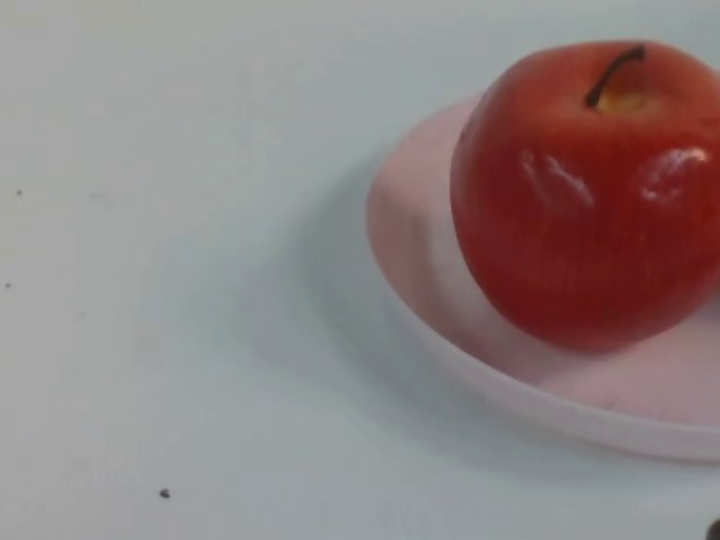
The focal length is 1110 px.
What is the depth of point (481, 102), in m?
0.291
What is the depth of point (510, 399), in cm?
29.3
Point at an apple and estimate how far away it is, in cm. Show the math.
Location: (604, 181)
Opposite edges: (603, 43), (603, 351)
Span in the image = 351 - 43 = 308 px
True span ≈ 8.0 cm
Depth = focal length × true span / span in the image = 1110 × 8.0 / 308 = 28.8 cm
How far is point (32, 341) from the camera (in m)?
0.329
